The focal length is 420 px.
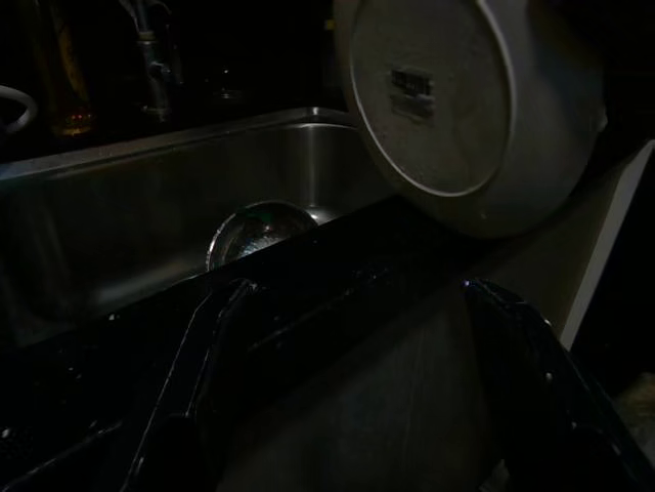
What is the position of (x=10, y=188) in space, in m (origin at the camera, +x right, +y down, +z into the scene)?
(-0.353, -0.060, 0.453)

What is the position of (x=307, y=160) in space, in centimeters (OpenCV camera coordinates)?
(-3.9, -13.7, 69.2)

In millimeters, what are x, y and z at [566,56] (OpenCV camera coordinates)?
(107, -84, 186)

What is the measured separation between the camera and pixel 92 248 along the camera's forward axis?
0.525 meters

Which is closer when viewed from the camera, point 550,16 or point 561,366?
point 561,366

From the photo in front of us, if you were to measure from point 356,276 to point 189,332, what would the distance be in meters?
0.151

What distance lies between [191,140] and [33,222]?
0.223m

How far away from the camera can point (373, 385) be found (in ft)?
0.952

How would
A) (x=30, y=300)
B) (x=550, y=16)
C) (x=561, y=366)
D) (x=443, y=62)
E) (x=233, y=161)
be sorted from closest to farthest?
(x=561, y=366) → (x=550, y=16) → (x=443, y=62) → (x=30, y=300) → (x=233, y=161)

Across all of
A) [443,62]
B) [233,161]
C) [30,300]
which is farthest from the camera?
[233,161]

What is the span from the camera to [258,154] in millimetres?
653

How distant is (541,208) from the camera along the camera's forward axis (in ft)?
0.759

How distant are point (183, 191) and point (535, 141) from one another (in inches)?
19.89

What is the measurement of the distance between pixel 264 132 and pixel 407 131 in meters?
0.434

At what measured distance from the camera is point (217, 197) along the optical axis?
63.4 centimetres

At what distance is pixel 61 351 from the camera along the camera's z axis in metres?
0.175

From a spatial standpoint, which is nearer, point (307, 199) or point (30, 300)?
point (30, 300)

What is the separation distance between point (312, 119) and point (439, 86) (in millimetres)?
511

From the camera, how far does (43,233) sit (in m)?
0.473

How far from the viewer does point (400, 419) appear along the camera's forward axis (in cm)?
35.4

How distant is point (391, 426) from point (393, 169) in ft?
0.700

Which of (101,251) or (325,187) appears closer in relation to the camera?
(101,251)

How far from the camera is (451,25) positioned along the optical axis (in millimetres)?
196
